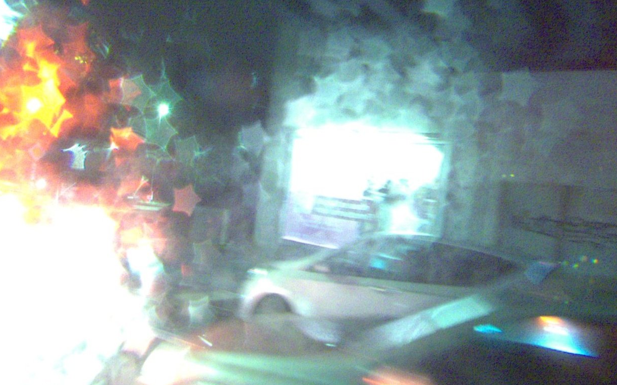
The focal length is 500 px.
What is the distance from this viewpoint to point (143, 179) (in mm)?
65851

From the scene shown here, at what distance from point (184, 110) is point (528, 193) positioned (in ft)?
77.7

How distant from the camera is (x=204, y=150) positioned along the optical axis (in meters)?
31.2

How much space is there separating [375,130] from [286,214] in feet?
9.56

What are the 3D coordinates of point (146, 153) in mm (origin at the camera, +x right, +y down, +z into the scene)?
(-22548, -5171, 67437)

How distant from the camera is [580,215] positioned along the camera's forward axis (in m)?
9.94

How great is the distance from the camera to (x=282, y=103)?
13.0 m

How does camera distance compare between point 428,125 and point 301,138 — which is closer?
point 428,125

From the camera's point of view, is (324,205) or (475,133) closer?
(475,133)

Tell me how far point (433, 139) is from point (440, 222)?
173 centimetres

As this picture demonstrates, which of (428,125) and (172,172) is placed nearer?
(428,125)

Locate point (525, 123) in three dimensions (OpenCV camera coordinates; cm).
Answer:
(432, -132, 1048)

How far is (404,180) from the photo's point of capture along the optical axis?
11.3 meters

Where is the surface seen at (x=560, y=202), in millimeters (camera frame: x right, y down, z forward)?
(4818, 191, 10097)

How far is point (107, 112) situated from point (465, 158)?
5675cm

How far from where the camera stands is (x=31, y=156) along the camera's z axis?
13536 millimetres

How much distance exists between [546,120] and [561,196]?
1.47m

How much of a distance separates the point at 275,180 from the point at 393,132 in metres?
3.24

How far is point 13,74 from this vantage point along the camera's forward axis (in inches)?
2223

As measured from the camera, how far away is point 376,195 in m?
11.6

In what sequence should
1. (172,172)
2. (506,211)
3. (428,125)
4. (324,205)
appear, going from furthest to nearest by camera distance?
(172,172) → (324,205) → (428,125) → (506,211)

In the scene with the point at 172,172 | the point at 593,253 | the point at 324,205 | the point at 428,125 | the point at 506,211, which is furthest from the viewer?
the point at 172,172

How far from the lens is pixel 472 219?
35.2 feet
